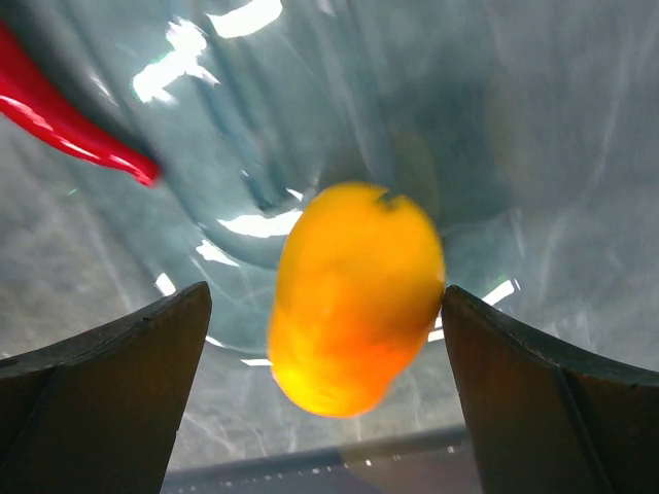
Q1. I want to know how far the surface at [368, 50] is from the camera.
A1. 14.3 cm from the camera.

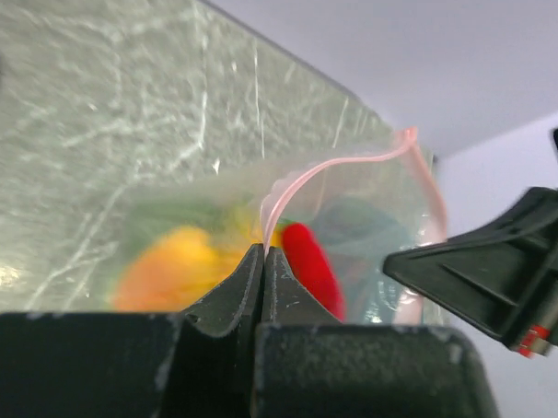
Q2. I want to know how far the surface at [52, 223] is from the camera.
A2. 39.1 cm from the camera.

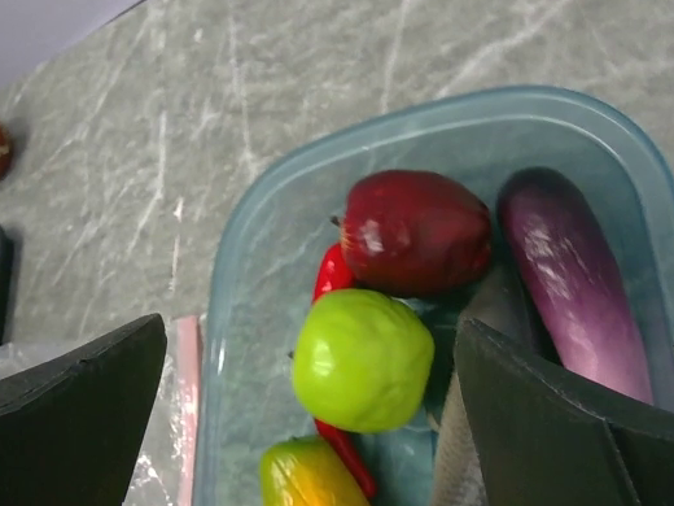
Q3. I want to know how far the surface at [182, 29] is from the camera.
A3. 55.4 cm from the camera.

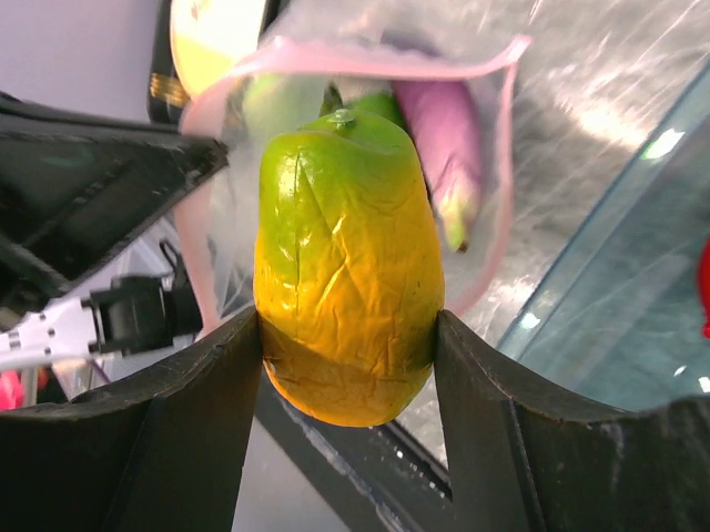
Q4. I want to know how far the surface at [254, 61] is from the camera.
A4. 14.8 cm from the camera.

